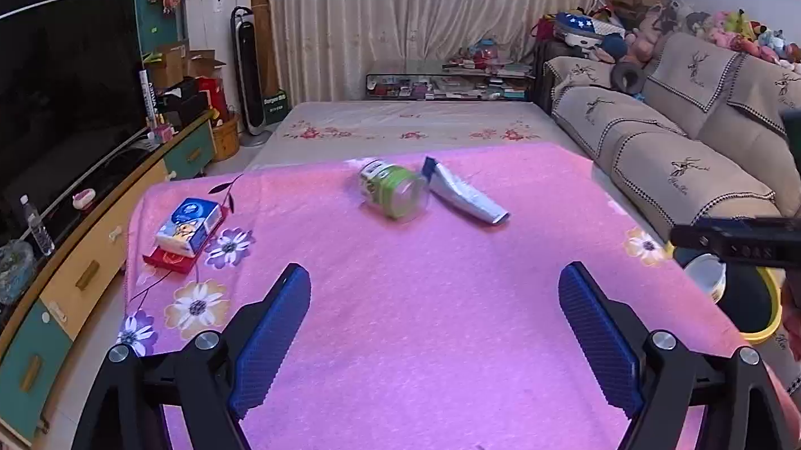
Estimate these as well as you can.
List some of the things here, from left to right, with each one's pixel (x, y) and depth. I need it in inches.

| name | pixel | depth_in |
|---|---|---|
| blue and white box | [187, 229] | 11.8 |
| black tower fan | [246, 62] | 78.7 |
| white tube | [449, 188] | 15.8 |

